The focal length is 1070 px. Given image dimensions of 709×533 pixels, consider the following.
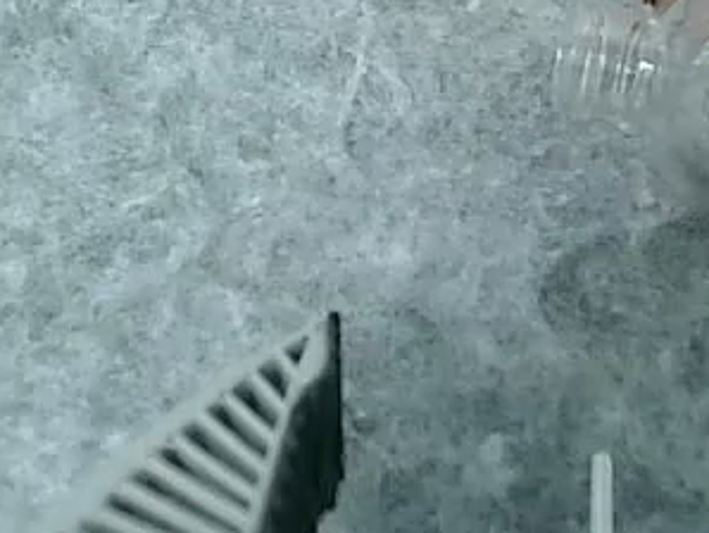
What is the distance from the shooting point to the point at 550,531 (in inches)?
7.03

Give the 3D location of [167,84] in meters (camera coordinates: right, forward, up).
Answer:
(-0.038, 0.223, 0.037)

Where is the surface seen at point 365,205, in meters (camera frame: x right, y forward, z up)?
(0.002, 0.208, 0.012)

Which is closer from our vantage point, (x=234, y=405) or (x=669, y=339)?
(x=234, y=405)

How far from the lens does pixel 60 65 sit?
0.23 metres

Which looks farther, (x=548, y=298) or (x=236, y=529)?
(x=548, y=298)

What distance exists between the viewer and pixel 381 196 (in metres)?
0.21

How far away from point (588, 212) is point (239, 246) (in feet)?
0.22

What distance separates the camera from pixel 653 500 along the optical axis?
0.18 metres

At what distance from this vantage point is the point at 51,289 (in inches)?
8.07

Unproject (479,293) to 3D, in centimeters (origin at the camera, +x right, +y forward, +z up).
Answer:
(2.3, 19.7, -0.5)

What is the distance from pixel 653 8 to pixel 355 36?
63 millimetres

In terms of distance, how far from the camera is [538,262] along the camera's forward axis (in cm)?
19.9

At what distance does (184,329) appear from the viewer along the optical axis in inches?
7.87

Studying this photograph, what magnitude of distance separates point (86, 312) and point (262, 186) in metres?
0.04

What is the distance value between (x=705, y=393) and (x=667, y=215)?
0.115 ft

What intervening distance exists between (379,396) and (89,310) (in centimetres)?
5.6

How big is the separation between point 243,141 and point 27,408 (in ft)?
0.21

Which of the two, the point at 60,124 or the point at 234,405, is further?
the point at 60,124

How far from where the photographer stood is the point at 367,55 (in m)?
0.22

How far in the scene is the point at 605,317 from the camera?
194 millimetres
